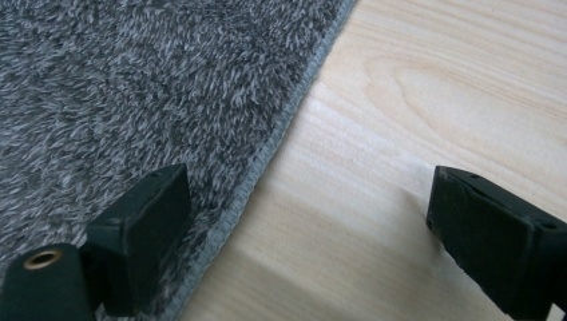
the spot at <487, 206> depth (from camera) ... 6.6cm.
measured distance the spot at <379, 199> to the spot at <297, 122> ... 4.2cm.
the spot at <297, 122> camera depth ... 11.2cm.
